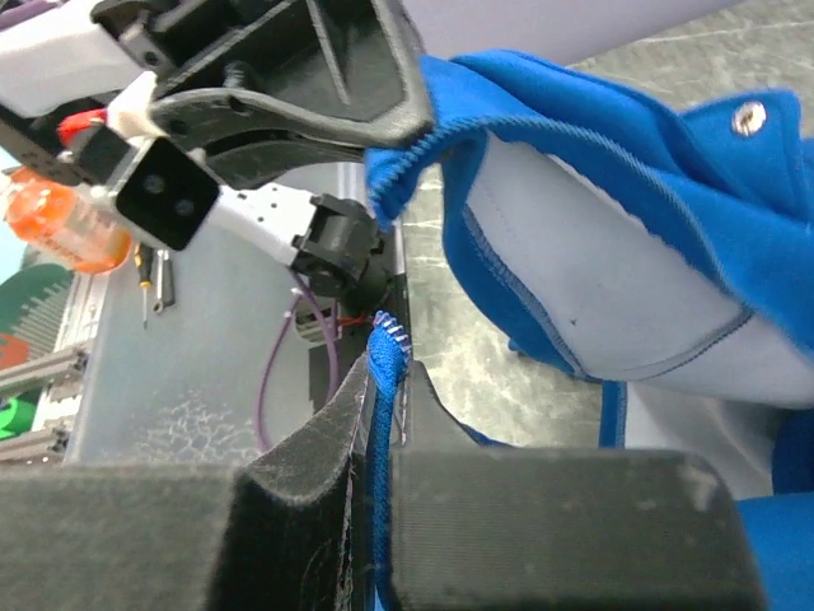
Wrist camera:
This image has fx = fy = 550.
The width across the orange bottle @ (56, 222) works out to 0.090 m.
The z-distance from the camera to the orange bottle @ (56, 222) is 0.775 m.
